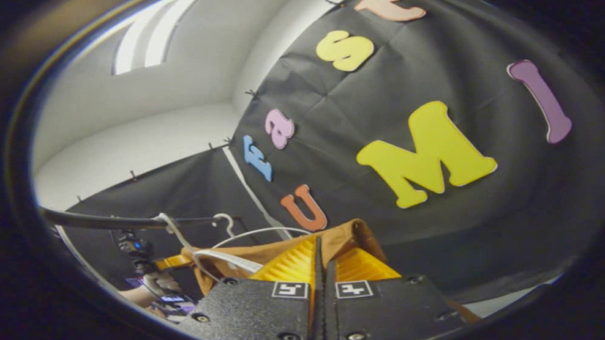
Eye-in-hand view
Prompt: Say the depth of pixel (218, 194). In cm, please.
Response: 114.3

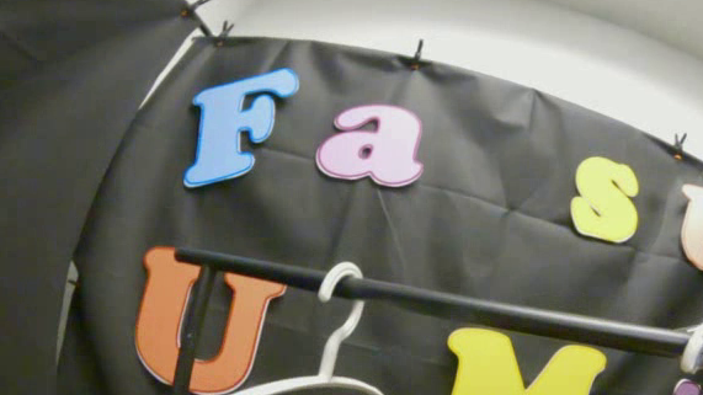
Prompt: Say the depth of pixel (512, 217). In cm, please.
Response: 71.3

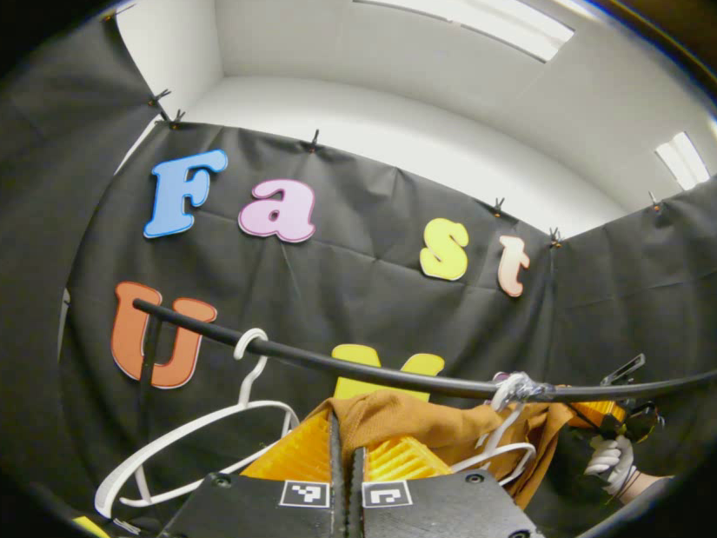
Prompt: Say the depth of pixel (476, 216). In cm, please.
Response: 91.2

